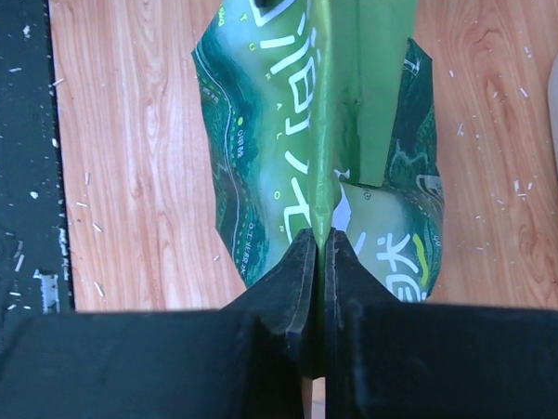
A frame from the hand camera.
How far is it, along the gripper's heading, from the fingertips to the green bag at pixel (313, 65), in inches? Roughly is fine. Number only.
2

